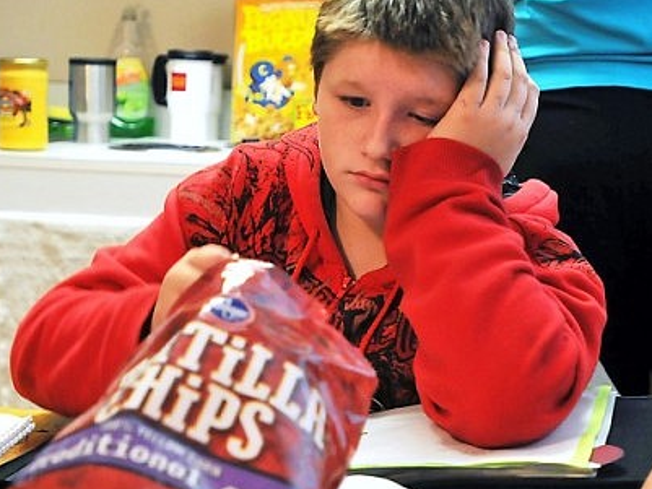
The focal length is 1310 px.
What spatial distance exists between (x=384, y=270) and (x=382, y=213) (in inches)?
2.8

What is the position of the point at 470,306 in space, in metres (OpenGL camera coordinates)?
(0.14, -0.06, -1.23)

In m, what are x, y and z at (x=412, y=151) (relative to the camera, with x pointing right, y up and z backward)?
(0.09, 0.09, -1.29)

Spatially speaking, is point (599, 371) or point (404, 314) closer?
point (404, 314)

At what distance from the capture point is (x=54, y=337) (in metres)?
1.33

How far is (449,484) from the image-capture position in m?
1.03

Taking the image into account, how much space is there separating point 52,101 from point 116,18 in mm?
264

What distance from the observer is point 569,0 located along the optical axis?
1700mm

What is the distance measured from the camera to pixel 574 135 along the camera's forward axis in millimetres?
1680

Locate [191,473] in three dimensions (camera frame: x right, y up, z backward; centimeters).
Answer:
(-7, -12, -67)

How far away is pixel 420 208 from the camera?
4.17ft

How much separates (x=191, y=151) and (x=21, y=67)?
42cm

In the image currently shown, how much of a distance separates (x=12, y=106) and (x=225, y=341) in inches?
91.1

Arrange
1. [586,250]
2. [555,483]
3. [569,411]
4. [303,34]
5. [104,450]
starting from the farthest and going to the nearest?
[303,34] > [586,250] > [569,411] > [555,483] > [104,450]

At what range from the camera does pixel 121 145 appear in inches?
119

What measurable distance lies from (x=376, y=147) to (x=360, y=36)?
12cm

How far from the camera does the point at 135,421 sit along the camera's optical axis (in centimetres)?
69

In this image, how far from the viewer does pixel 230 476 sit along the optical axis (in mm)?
676

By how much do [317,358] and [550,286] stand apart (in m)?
0.61

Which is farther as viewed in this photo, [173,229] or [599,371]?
[599,371]

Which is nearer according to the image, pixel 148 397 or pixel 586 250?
pixel 148 397

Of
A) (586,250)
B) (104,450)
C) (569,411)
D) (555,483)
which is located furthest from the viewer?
(586,250)

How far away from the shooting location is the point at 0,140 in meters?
2.94
